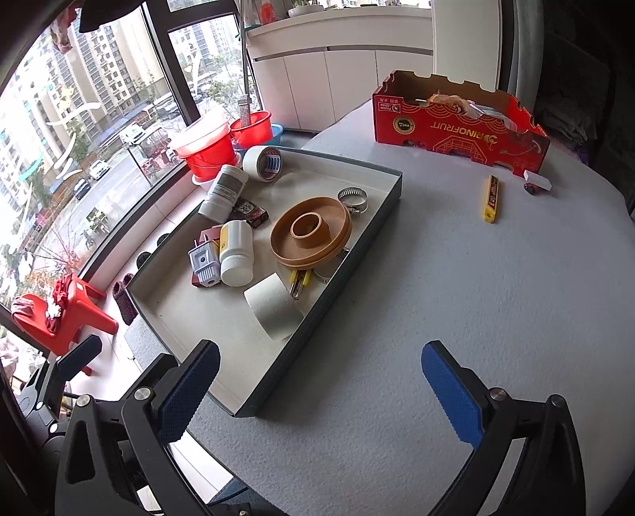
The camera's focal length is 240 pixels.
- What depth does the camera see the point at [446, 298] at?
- Looks like 19.9cm.
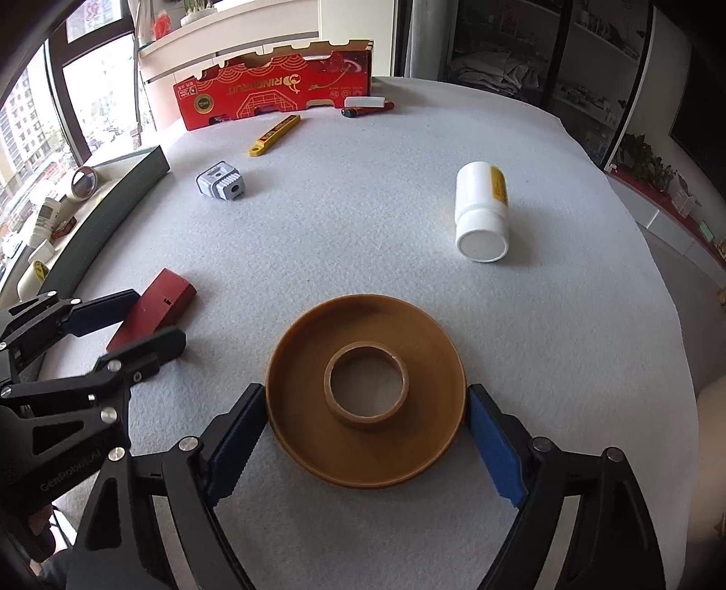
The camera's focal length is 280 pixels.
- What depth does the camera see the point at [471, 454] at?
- Looks like 10.5cm.
